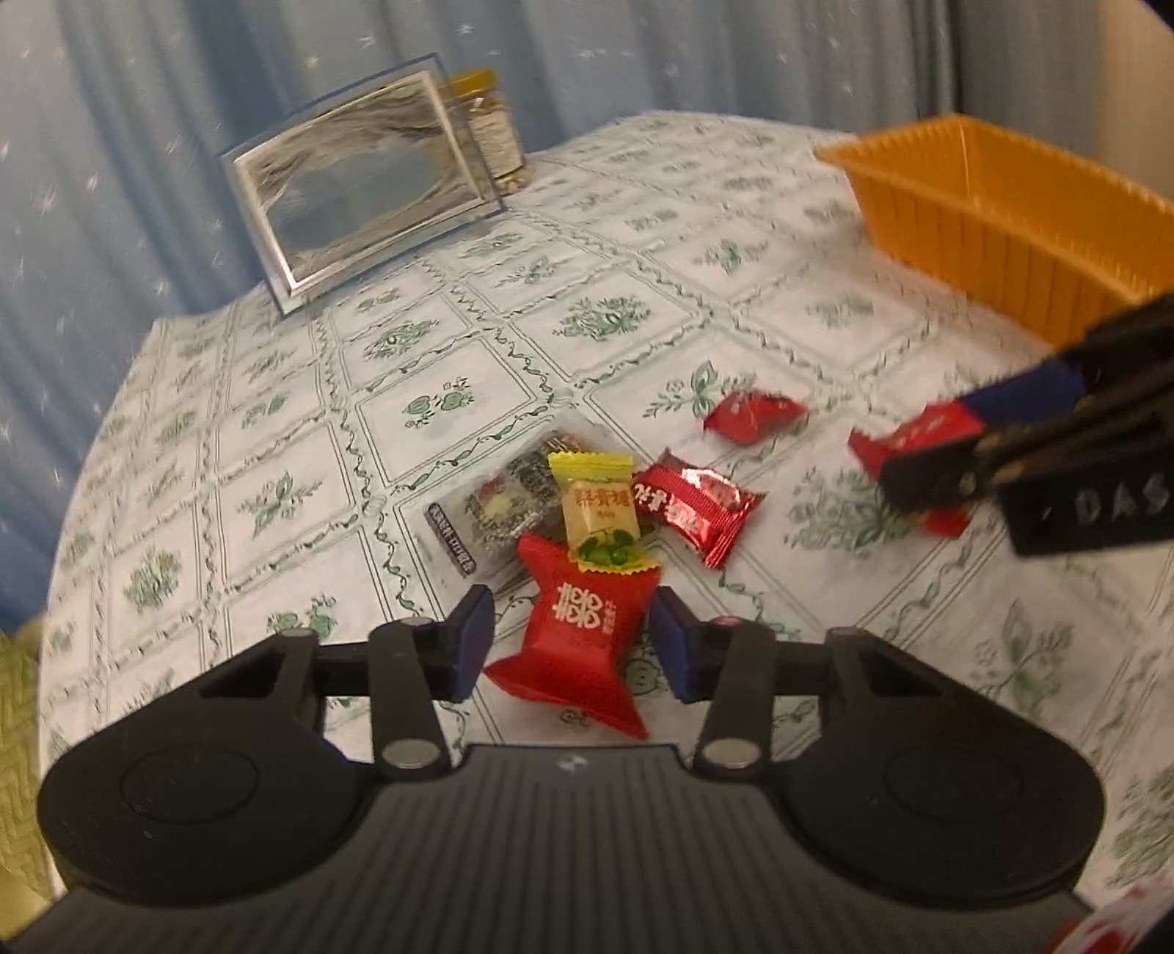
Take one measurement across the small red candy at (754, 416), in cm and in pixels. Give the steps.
Physical size ≈ 2.2 cm
Edges: (742, 388), (765, 439)
Size in pixels = √((765 - 742)² + (439 - 388)²) = 56 px
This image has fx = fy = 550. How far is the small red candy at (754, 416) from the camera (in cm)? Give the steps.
Distance from the camera = focal length · physical size / size in pixels = 550 · 2.2 / 56 = 21.6 cm
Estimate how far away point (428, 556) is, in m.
0.211
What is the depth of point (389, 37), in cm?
48.2
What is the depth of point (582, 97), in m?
0.646
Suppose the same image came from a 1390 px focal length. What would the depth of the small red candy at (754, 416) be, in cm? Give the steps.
Distance from the camera = focal length · physical size / size in pixels = 1390 · 2.2 / 56 = 54.6 cm
